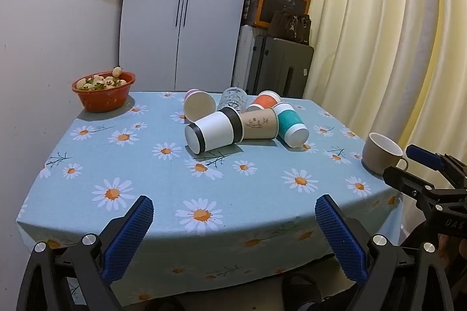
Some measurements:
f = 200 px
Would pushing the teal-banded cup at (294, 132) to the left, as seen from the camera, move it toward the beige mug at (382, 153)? No
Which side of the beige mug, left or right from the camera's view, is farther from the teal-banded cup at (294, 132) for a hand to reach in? Right
